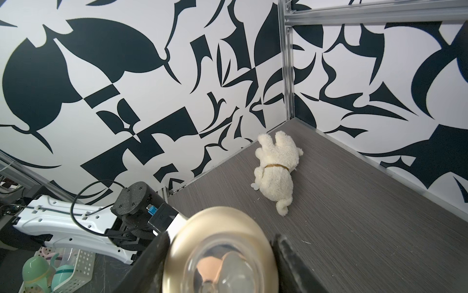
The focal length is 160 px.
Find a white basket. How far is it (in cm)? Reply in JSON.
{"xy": [82, 276], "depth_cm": 56.2}
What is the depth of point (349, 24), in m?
0.450
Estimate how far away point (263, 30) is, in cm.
61.3
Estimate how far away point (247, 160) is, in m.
0.746
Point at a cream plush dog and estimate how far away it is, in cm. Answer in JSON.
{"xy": [278, 157], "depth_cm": 56.9}
